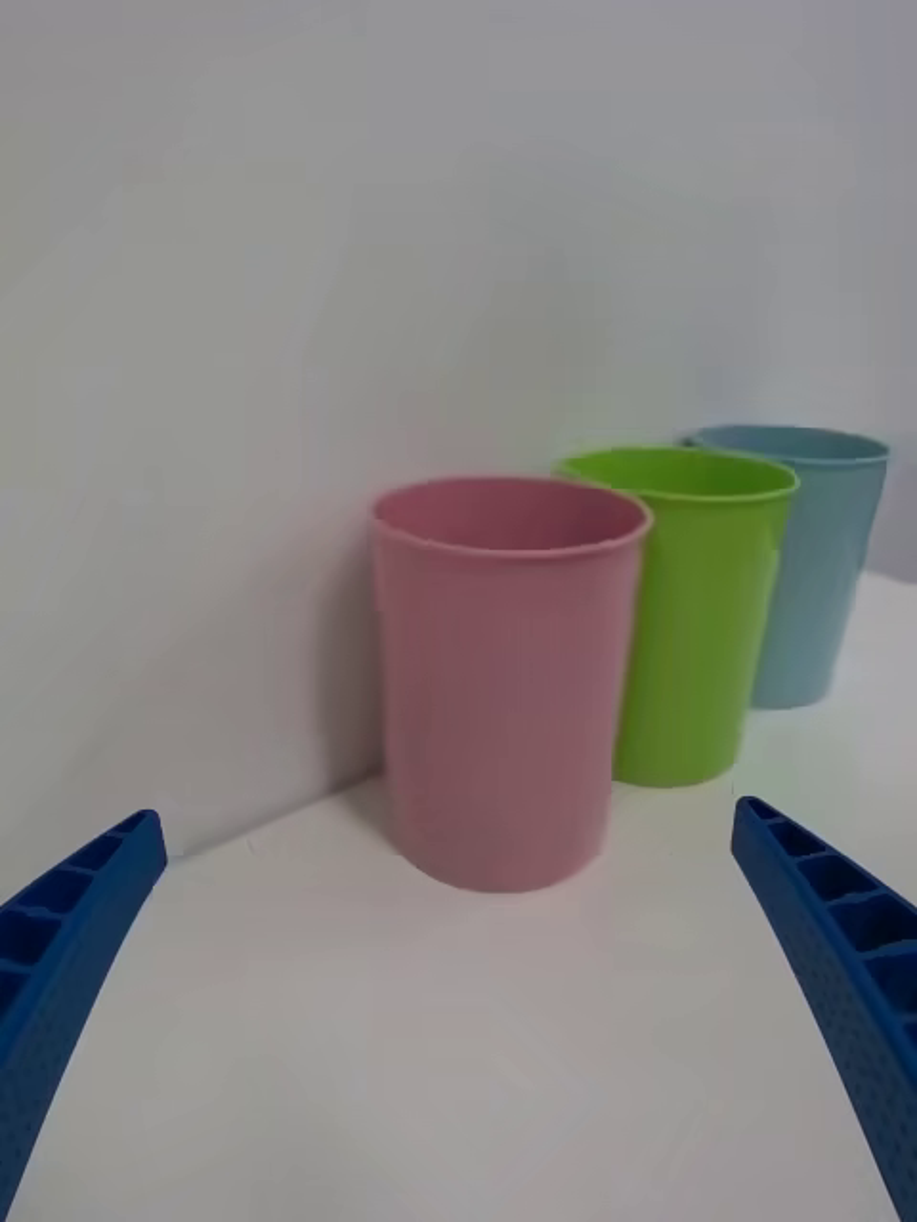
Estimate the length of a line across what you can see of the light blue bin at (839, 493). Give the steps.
Real span ≈ 26.3 cm
Opposite edges: (789, 426), (789, 707)
Span in pixels = 707 − 426 = 281 px
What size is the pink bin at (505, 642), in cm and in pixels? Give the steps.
Real span ≈ 26.9 cm
Opposite edges: (511, 478), (511, 890)
Span in pixels = 890 − 478 = 412 px
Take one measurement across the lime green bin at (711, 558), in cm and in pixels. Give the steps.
Real span ≈ 25.6 cm
Opposite edges: (671, 448), (733, 763)
Span in pixels = √((733 − 671)² + (763 − 448)²) = 321 px
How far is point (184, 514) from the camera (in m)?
0.422
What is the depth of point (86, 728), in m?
0.426
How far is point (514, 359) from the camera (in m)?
0.529
